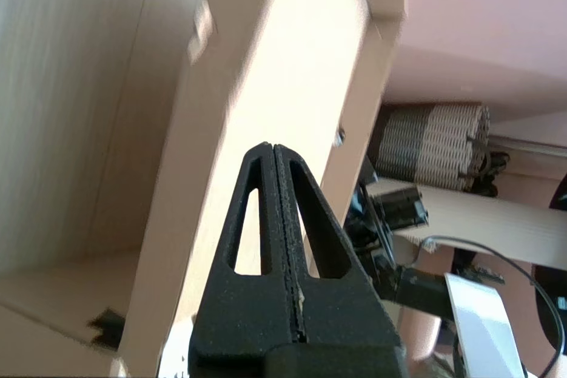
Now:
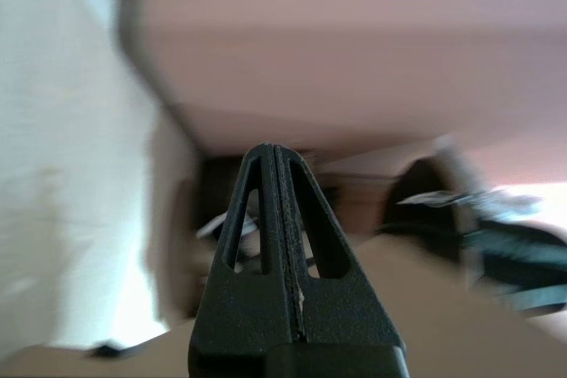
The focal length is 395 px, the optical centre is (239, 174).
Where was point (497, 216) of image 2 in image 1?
out of view
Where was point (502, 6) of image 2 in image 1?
out of view
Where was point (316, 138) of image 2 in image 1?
[497, 85]
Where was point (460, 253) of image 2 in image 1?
out of view
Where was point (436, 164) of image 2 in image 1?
out of view
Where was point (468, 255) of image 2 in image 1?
out of view
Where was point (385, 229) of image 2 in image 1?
[565, 206]
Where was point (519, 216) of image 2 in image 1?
out of view
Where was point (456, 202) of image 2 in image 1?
out of view
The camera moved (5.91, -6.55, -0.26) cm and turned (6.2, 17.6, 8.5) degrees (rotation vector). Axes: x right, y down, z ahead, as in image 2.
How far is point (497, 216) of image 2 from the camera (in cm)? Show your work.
In image 1: out of view, so can't triangulate
Estimated depth ≈ 87.3 cm
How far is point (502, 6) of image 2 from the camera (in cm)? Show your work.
In image 1: out of view, so can't triangulate
Estimated depth ≈ 56.9 cm
